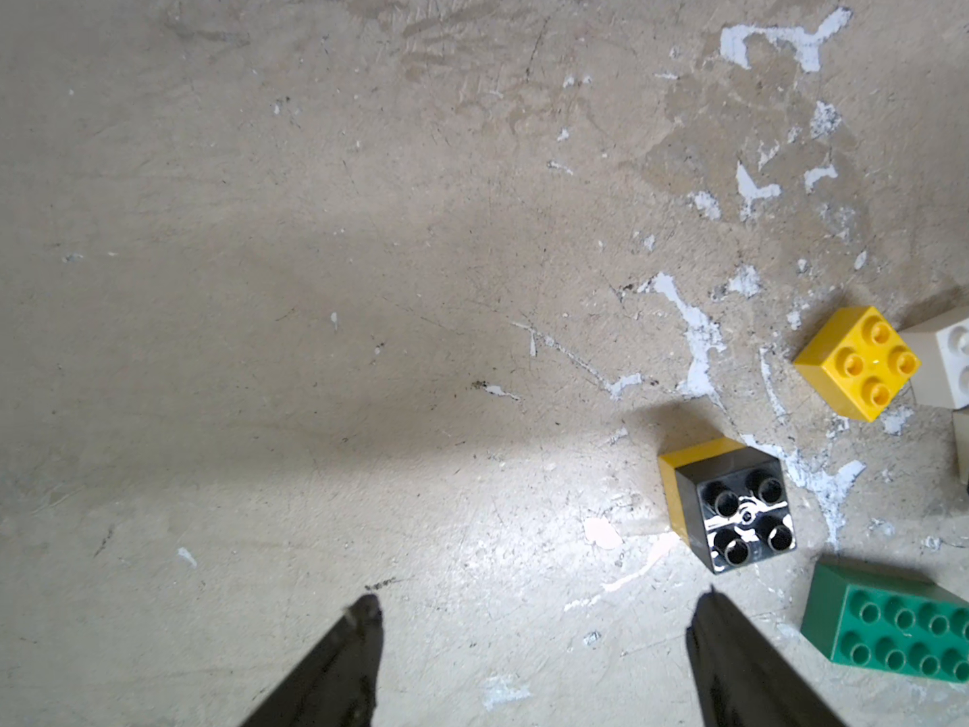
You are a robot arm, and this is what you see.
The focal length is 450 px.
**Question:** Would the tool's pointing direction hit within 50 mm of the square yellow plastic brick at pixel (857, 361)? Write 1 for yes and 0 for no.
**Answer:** 0

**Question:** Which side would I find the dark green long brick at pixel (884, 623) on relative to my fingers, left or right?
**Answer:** Right

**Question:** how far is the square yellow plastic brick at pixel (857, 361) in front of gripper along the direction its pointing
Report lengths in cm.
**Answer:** 9.9 cm

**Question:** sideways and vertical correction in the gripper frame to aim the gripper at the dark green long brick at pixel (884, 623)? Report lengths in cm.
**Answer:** Right: 14.0 cm, down: 8.7 cm

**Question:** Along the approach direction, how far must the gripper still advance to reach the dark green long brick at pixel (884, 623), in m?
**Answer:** 0.061 m

